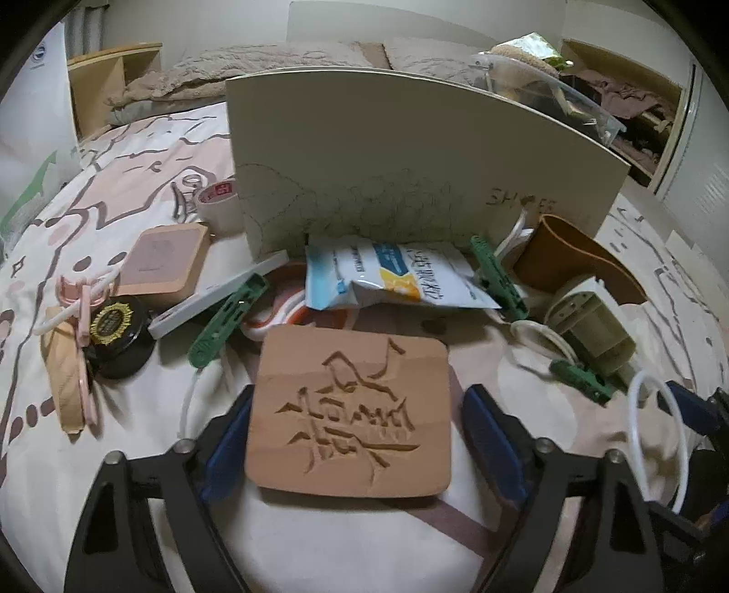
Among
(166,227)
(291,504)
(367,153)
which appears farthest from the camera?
(166,227)

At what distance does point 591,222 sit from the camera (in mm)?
178

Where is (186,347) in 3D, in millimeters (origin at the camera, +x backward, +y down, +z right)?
(-124, 18, -91)

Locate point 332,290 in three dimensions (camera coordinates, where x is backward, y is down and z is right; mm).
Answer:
(-121, -10, -13)

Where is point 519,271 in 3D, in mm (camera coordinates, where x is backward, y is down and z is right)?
(-151, -26, 97)

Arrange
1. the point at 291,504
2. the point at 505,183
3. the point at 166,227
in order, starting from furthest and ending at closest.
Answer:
the point at 166,227, the point at 505,183, the point at 291,504

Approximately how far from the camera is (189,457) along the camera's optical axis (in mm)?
65

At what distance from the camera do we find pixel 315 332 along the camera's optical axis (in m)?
0.108

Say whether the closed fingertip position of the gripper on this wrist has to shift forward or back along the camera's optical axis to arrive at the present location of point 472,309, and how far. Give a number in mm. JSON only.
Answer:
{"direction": "forward", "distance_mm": 25}

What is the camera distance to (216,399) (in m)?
0.109

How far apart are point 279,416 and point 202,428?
0.043m

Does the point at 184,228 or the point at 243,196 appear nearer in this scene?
the point at 243,196

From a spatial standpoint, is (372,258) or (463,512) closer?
(463,512)

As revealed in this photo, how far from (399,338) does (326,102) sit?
11.3 centimetres

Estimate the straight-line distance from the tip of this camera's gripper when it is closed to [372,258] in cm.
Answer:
6.3

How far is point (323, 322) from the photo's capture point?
133mm

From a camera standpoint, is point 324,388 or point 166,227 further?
point 166,227

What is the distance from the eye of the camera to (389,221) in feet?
0.534

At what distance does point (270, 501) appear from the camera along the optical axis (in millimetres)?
84

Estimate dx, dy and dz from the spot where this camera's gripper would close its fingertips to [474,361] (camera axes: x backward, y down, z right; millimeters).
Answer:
(-4, -10, 58)

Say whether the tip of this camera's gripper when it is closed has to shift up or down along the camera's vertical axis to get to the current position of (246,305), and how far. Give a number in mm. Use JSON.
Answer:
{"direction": "up", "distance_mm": 38}

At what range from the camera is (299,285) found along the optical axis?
14.9 cm

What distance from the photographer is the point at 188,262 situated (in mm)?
151

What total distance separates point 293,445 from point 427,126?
154 mm

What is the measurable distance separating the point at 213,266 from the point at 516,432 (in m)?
0.190

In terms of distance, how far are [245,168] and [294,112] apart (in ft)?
0.127

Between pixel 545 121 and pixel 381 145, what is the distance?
0.105 meters
